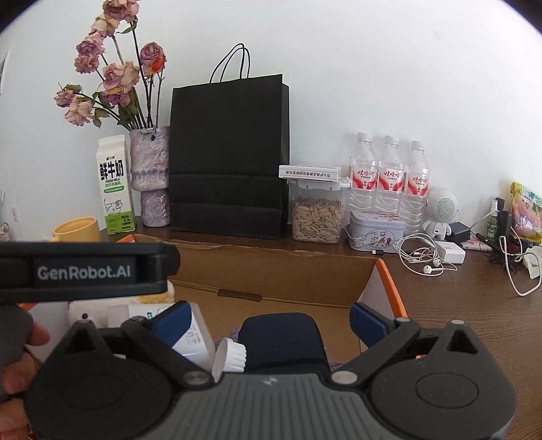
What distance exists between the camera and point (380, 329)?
94mm

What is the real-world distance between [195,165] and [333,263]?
36.6 cm

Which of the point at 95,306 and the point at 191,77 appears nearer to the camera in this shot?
the point at 95,306

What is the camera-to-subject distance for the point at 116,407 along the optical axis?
0.04m

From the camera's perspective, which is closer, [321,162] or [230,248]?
[230,248]

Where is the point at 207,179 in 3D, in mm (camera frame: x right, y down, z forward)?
(-133, -134, 497)

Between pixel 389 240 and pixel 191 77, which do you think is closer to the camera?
pixel 389 240

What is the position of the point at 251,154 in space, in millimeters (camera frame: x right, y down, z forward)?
(-38, -173, 459)

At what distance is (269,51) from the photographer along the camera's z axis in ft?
1.52

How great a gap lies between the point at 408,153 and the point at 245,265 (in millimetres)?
445

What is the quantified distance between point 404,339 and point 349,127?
1.754ft

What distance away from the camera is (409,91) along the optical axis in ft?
1.43

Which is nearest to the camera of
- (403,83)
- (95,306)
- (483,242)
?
(95,306)

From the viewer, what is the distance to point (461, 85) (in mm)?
388

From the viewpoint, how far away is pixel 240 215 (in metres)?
0.51

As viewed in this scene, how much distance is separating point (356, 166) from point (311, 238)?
183 mm

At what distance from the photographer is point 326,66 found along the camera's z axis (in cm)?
45.7

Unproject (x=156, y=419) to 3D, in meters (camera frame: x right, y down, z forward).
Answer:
(-0.024, 0.036, 0.039)

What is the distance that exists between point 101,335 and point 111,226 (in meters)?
0.56

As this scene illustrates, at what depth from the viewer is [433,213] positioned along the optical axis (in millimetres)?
478

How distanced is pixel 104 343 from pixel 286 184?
0.47 metres

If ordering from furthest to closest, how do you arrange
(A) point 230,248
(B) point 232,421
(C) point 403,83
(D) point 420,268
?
(C) point 403,83
(D) point 420,268
(A) point 230,248
(B) point 232,421

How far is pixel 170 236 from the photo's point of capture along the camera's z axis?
1.717 ft
